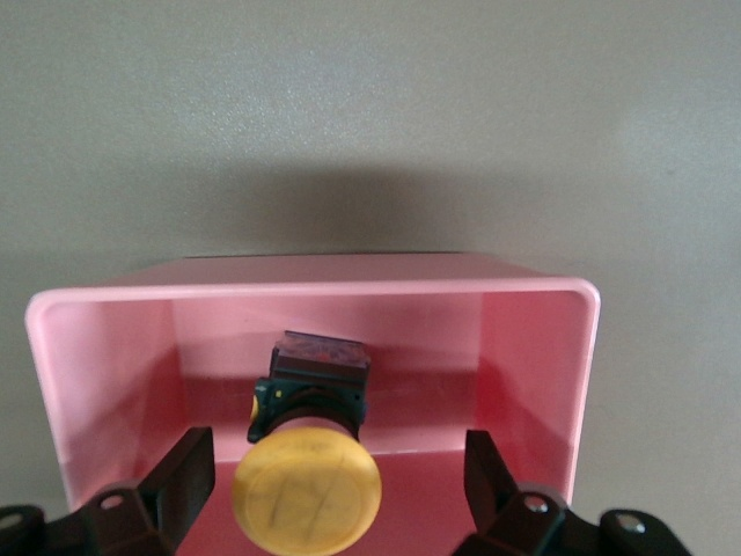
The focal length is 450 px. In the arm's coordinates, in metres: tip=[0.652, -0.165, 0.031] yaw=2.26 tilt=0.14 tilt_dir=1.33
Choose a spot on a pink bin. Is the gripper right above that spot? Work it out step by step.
Pink bin: pixel (312, 290)
Spot straight below the gripper: (343, 442)
Error right in the image ≈ -0.007 m
Error up in the image ≈ 0.067 m
Image right, in the arm's axes = (cos(yaw), sin(yaw)) = (cos(2.26), sin(2.26)) = (-0.636, 0.772)
Image up, in the arm's axes = (-sin(yaw), cos(yaw)) = (-0.772, -0.636)
Move = error right * image right + error up * image up = -0.007 * (-0.636, 0.772) + 0.067 * (-0.772, -0.636) = (-0.047, -0.048) m
Goal = tip + move = (0.652, -0.165) + (-0.047, -0.048) = (0.605, -0.213) m
Length of the move = sqrt((-0.047)^2 + (-0.048)^2) = 0.067 m
Lined up (within 0.02 m)? 0.067 >= 0.02, so no
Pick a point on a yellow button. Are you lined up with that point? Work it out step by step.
Yellow button: pixel (307, 494)
Spot straight below the gripper: (343, 442)
Error right in the image ≈ -0.011 m
Error up in the image ≈ 0.018 m (measured parallel to the ground, though from here the point appears below the landing spot)
Image right, in the arm's axes = (cos(yaw), sin(yaw)) = (cos(2.26), sin(2.26)) = (-0.636, 0.772)
Image up, in the arm's axes = (-sin(yaw), cos(yaw)) = (-0.772, -0.636)
Move = error right * image right + error up * image up = -0.011 * (-0.636, 0.772) + 0.018 * (-0.772, -0.636) = (-0.007, -0.020) m
Goal = tip + move = (0.652, -0.165) + (-0.007, -0.020) = (0.645, -0.185) m
Length of the move = sqrt((-0.007)^2 + (-0.020)^2) = 0.021 m
Lined up (within 0.02 m)? 0.021 >= 0.02, so no
